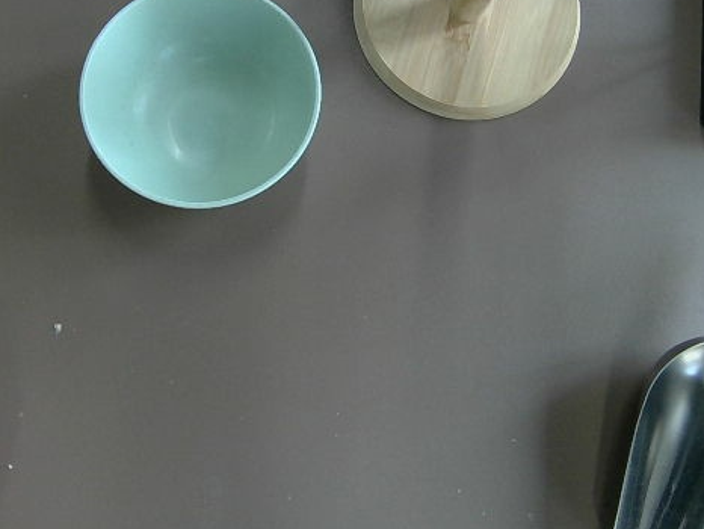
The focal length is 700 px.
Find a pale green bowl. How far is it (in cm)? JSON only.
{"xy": [201, 85], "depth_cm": 44.1}
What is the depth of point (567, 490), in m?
0.41
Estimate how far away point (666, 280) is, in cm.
43.8
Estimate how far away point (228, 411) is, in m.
0.41
